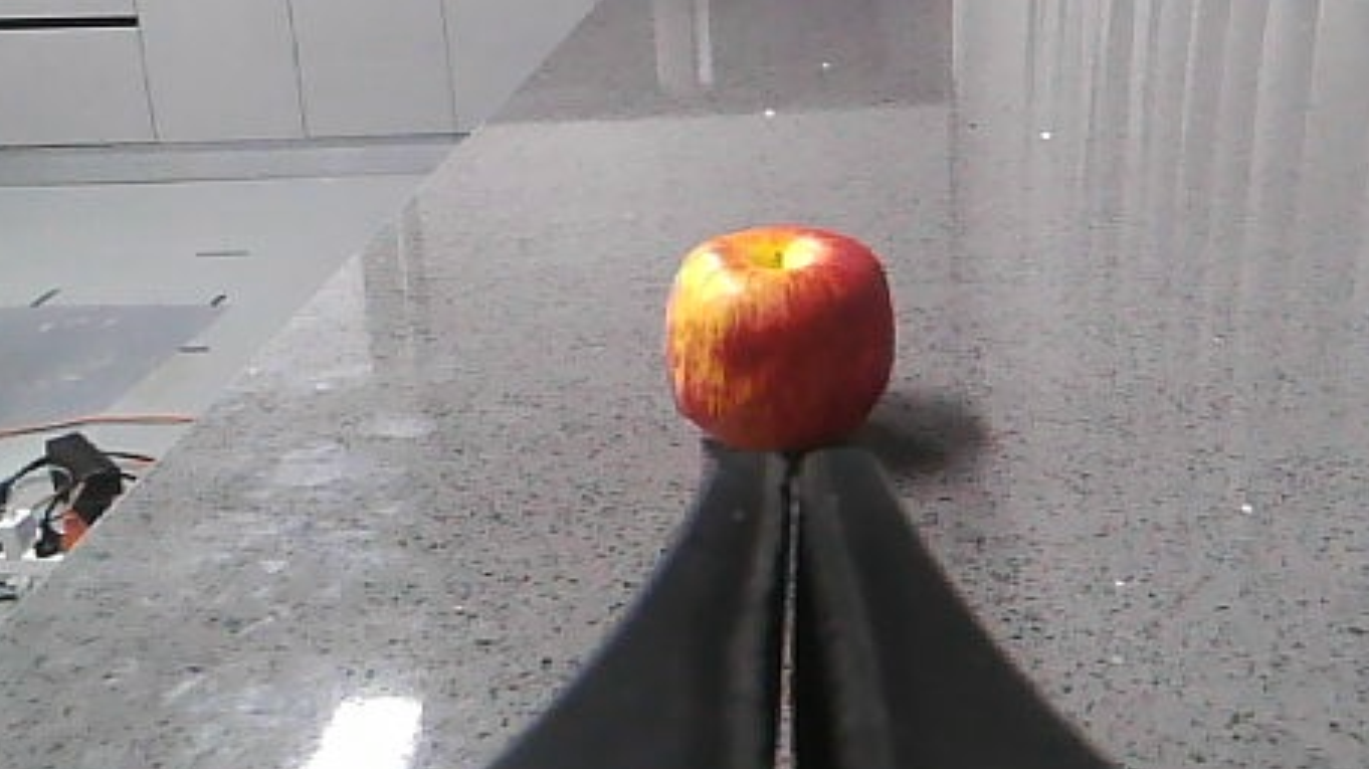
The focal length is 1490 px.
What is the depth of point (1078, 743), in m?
0.077
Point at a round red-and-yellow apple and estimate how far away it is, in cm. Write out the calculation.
Pixel: (782, 309)
Edge pixels: (664, 339), (894, 339)
Span in the image = 894 - 664 = 230 px
Actual span: about 6.9 cm
Distance = focal length * actual span / span in the image = 1490 * 6.9 / 230 = 44.7 cm
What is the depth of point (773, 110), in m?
0.945
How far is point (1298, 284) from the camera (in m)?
0.594
